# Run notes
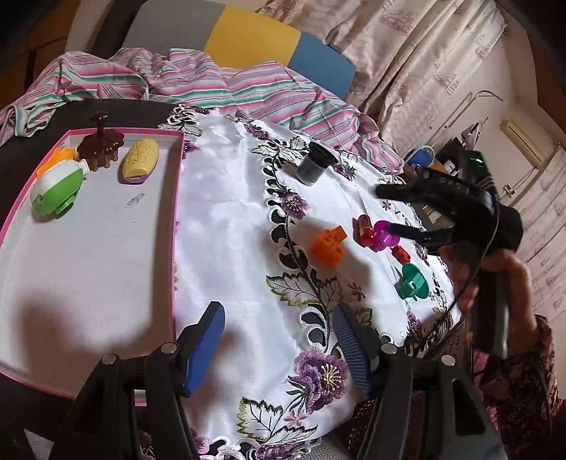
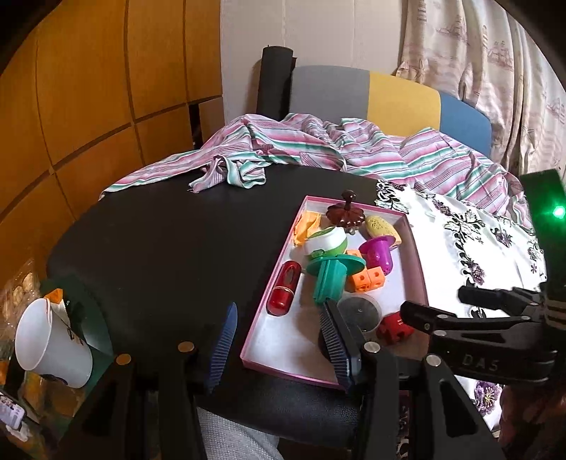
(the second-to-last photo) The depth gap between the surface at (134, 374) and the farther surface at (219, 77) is 0.45 m.
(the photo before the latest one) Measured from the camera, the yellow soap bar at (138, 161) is 0.19 m away.
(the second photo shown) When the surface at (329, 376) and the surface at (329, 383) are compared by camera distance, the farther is the surface at (329, 376).
